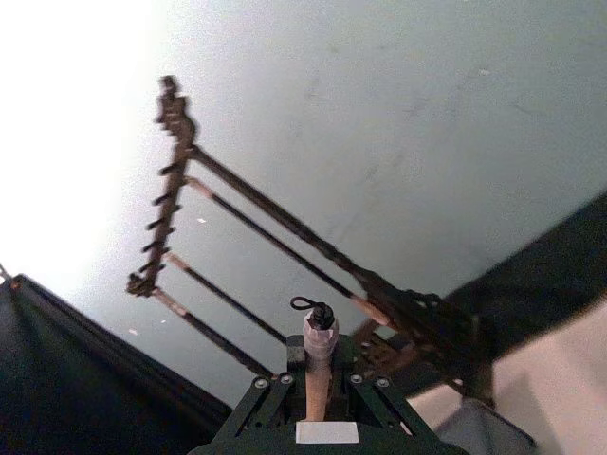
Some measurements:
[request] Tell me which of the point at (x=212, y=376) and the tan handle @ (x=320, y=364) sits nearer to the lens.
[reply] the tan handle @ (x=320, y=364)
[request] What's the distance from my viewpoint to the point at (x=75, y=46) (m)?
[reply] 0.511m
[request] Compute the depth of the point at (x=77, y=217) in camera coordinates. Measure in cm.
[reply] 79.5cm
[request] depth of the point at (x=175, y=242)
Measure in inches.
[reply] 27.3in
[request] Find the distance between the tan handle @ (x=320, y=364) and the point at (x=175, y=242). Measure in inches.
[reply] 23.4in
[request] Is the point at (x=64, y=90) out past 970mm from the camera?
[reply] no
